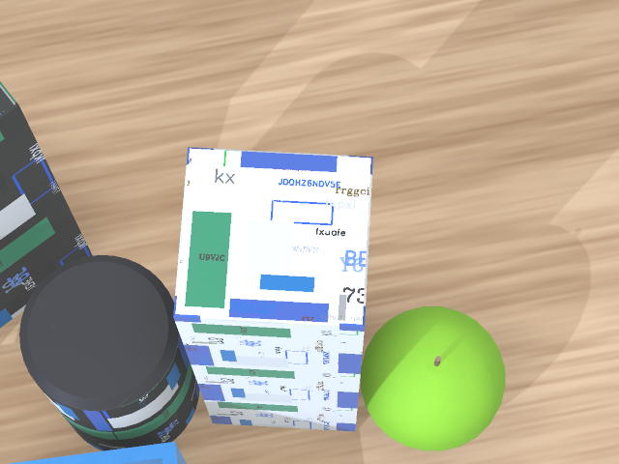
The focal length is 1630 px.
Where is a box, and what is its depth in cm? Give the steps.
Location: (275, 284)
Endpoints: (176, 283), (366, 294)
Size in pixels = sqrt((366 - 176)^2 + (294 - 283)^2) = 190 px
Physical size: about 6.8 cm
Depth = focal length * physical size / size in pixels = 1630 * 6.8 / 190 = 58.3 cm
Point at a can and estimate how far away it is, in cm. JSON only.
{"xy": [109, 353], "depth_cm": 66.7}
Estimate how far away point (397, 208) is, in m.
0.81
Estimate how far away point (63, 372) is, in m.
0.67
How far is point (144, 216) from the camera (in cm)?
81.2
